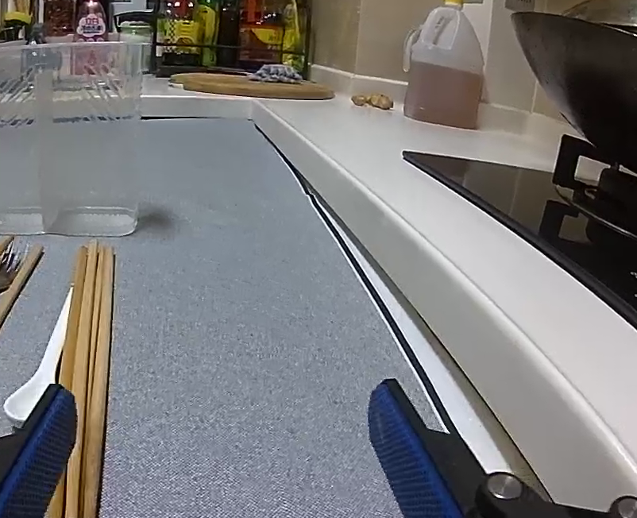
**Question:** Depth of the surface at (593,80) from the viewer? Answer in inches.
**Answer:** Around 13.2 in

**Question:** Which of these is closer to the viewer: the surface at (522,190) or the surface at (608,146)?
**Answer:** The surface at (608,146)

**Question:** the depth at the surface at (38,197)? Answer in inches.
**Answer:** Around 13.4 in

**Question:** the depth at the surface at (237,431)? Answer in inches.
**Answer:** Around 8.0 in

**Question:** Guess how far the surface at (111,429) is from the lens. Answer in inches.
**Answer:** Around 7.4 in

